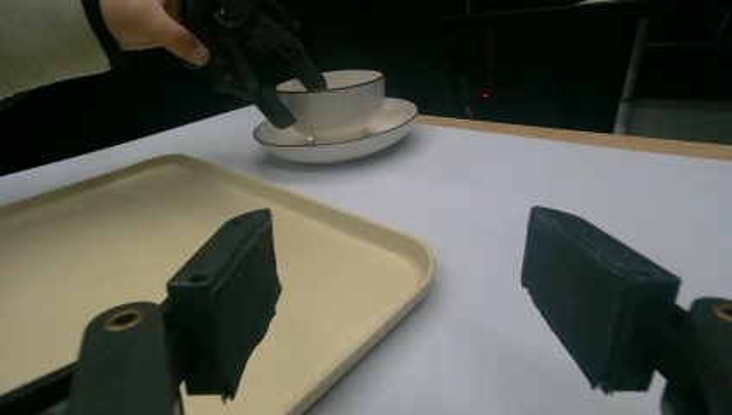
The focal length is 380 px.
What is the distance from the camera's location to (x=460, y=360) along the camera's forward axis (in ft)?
0.518

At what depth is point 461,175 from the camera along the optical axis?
1.052ft

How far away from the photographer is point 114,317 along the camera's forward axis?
63 mm

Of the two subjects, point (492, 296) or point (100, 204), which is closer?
point (492, 296)

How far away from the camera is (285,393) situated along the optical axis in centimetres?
15.1

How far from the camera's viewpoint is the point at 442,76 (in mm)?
1480

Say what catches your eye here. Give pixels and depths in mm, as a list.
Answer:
- tray (130,234): 288 mm
- bowl (337,99): 353 mm

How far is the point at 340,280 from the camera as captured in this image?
0.686ft

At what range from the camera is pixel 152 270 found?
240 millimetres

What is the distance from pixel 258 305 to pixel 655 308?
78mm

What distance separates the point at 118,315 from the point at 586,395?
154mm

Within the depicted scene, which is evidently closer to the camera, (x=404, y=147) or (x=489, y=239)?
(x=489, y=239)

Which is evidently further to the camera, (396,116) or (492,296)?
(396,116)

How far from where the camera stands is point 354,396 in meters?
0.149

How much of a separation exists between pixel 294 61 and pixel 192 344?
36.1 cm

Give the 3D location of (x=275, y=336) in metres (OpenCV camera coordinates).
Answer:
(-0.043, 0.061, 0.178)

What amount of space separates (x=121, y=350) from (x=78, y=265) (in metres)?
0.258

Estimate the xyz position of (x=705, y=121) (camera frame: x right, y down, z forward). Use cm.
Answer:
(119.6, -29.9, 131.2)
